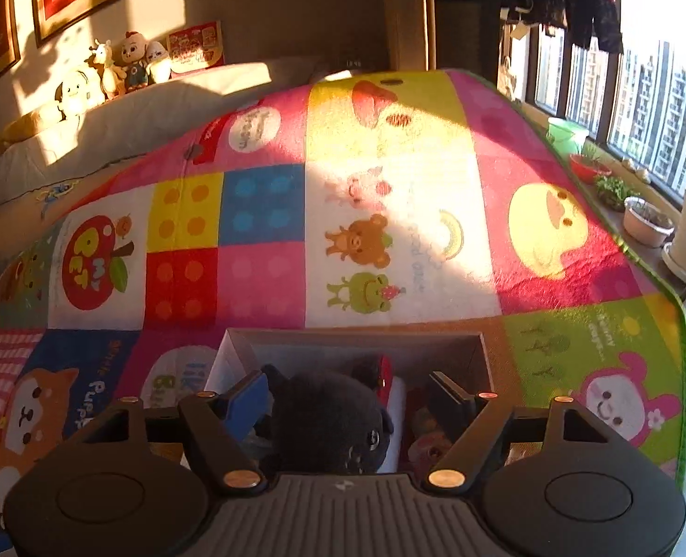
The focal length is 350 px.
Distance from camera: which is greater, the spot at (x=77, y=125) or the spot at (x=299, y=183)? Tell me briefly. Farther: the spot at (x=77, y=125)
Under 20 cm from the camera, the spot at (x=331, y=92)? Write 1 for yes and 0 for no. 0
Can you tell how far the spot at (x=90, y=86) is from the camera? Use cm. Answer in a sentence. Its depth is about 112.2 cm.
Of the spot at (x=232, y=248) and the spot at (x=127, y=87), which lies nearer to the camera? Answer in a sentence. The spot at (x=232, y=248) is the nearer one.
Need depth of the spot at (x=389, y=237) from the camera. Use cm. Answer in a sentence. The spot at (x=389, y=237) sits about 37.2 cm away.
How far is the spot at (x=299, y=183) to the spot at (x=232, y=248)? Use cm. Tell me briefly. Roughly 10.7 cm in a straight line.
